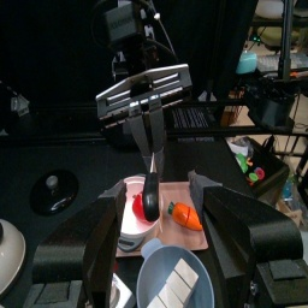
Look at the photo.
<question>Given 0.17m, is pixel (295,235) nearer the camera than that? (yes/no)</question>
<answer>yes</answer>
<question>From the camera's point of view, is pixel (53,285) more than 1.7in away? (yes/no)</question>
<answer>yes</answer>
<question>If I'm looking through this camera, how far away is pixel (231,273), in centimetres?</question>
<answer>10.1cm</answer>
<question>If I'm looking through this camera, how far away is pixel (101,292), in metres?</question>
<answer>0.097m</answer>
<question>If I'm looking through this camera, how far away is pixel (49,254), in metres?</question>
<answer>0.070m</answer>
